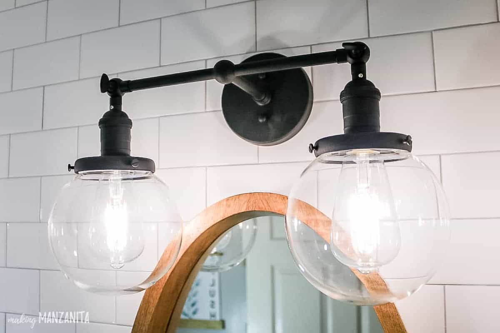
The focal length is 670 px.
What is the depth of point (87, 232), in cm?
69.8
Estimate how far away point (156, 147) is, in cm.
93.8
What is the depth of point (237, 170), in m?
0.88
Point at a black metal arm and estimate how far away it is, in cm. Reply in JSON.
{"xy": [242, 70], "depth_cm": 72.4}
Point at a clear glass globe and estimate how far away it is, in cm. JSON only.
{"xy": [367, 224], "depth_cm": 61.3}
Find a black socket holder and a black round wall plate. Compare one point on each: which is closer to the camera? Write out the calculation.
Black socket holder: at (361, 113), depth ≈ 62.2 cm
Black round wall plate: at (275, 111), depth ≈ 84.2 cm
Depths: 62.2 < 84.2
Closer to the camera: black socket holder
